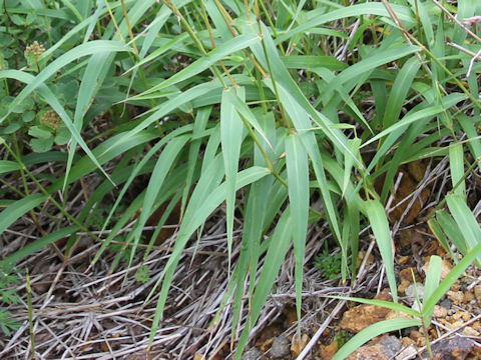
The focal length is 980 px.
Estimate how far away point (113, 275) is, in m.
1.211
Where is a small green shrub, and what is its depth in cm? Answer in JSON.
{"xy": [329, 264], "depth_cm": 110.8}
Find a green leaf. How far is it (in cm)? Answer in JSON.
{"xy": [298, 204], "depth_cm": 93.4}
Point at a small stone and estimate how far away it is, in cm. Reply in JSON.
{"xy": [365, 315], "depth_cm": 101.8}
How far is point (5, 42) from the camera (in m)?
1.139
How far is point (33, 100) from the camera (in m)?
1.111
